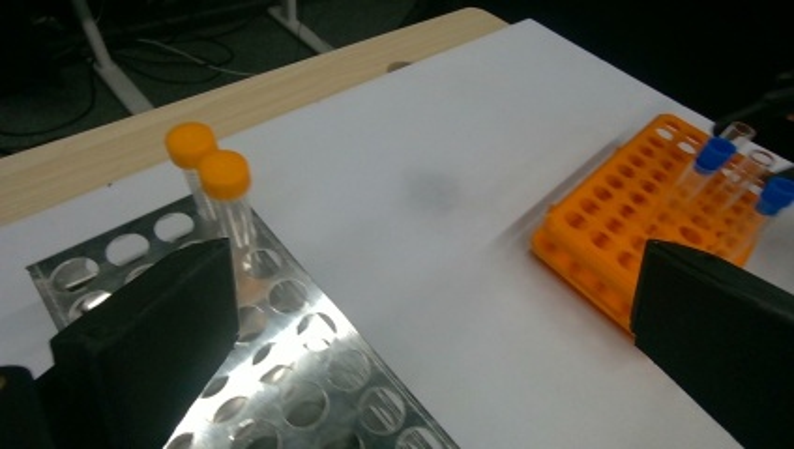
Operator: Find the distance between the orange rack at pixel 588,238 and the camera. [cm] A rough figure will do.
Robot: 29 centimetres or so.
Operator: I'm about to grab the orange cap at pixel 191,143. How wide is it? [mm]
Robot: Best guess: 21 millimetres.
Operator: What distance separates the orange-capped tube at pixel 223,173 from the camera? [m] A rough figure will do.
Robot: 0.17 metres, roughly.
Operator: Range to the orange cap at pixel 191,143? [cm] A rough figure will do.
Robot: It's 18 centimetres away.
